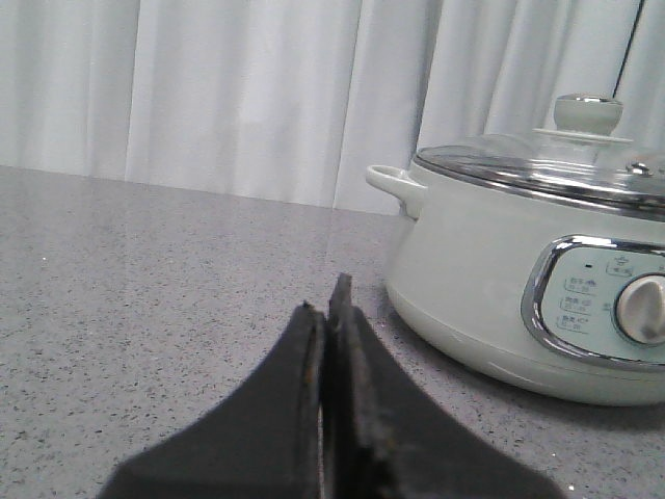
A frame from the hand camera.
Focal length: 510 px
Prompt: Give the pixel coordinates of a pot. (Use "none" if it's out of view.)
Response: 521,282

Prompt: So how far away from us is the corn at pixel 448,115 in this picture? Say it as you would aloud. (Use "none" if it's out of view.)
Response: none

